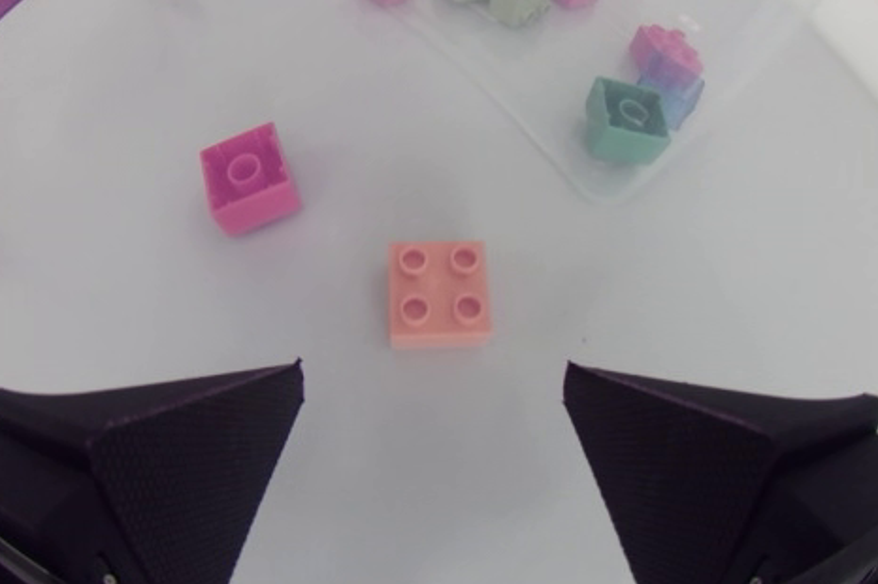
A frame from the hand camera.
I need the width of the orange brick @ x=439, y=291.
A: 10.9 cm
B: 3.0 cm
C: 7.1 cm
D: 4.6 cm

B

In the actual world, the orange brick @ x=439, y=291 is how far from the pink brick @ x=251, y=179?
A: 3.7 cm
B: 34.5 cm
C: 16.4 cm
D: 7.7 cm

D

